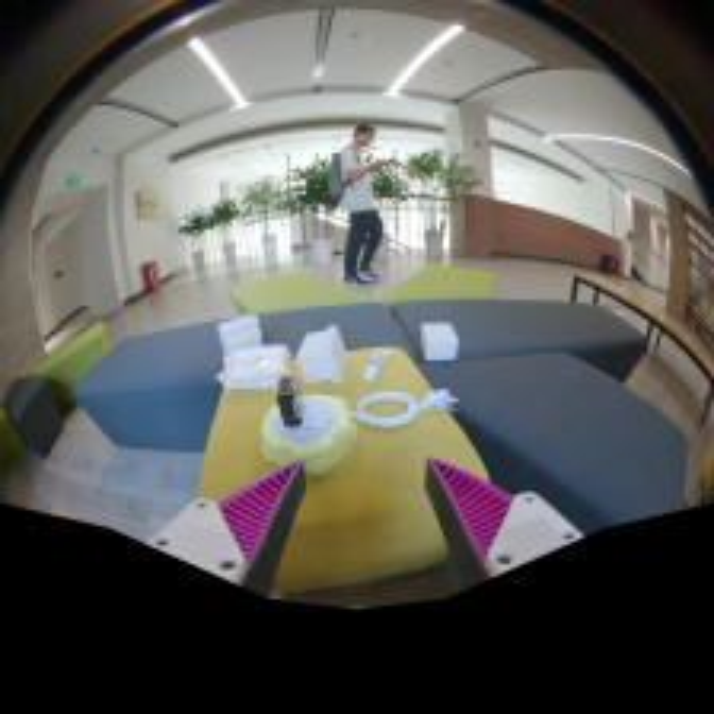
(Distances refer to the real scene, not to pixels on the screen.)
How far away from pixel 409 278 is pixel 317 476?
129.4 centimetres

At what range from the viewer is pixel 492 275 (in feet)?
5.07

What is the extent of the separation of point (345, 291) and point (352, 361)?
0.77 metres

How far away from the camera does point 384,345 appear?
785 millimetres

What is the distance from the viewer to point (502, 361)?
2.198 feet

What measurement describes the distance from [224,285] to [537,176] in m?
8.10

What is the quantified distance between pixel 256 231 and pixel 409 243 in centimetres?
338.0

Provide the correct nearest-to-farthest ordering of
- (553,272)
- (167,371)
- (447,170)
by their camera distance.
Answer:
(167,371) < (447,170) < (553,272)

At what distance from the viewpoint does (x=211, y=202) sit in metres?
6.16

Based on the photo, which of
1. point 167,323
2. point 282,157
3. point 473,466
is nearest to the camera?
point 473,466

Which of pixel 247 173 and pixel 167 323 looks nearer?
pixel 167 323

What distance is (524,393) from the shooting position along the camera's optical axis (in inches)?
21.57

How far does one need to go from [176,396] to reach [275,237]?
5.46m

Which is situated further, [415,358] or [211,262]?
[211,262]

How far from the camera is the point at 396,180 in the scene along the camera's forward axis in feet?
12.11

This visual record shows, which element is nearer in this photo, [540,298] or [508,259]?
[540,298]

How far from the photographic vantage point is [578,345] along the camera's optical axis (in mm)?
733

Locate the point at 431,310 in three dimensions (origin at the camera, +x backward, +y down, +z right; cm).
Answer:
(-100.6, -17.0, 27.7)

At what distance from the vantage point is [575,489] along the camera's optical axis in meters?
0.31

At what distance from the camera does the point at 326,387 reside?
0.54 metres

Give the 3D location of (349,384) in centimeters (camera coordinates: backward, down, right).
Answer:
(-54.5, 5.4, -1.7)

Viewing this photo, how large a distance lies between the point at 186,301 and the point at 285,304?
3.02 metres

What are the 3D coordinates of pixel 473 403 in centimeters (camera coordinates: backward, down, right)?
(-54.1, 9.8, 24.1)
